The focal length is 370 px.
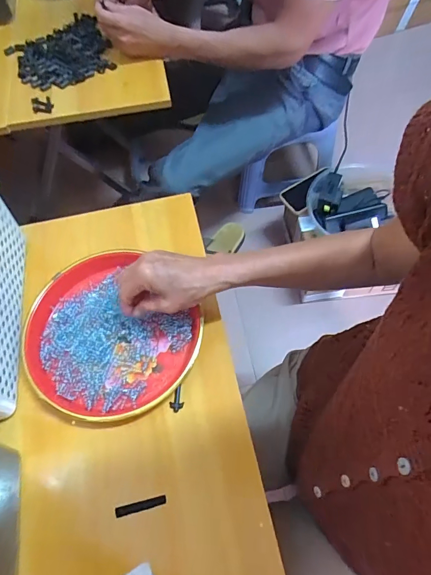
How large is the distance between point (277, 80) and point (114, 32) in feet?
1.12

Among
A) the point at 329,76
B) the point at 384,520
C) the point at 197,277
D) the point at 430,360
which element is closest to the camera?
the point at 430,360

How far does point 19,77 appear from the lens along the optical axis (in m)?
0.74

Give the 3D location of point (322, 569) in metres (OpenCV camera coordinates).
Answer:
(0.127, 0.335, 0.435)

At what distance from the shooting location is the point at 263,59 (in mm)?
734

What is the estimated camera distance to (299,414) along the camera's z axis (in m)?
0.48

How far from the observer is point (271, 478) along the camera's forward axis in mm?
530

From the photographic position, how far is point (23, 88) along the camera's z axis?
722 mm

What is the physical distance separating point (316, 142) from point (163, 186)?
0.46 meters

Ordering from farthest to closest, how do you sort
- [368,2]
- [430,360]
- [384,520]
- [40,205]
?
[40,205] > [368,2] > [384,520] > [430,360]

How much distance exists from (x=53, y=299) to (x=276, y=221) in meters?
0.83

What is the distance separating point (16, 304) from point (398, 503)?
0.47 metres

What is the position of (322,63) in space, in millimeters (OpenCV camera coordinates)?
(229, -478, 809)

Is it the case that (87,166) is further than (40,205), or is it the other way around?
(40,205)

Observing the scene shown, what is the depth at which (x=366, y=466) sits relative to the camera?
0.34 meters

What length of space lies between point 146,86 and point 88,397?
58.0cm

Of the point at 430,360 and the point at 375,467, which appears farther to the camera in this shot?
the point at 375,467

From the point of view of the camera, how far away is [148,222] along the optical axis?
0.57 metres

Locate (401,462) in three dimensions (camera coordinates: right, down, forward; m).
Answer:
(0.134, 0.126, 0.265)

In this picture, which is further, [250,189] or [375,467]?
[250,189]

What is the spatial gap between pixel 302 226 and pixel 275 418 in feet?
1.88

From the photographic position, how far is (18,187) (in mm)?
1078

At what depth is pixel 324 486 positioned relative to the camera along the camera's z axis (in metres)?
0.42
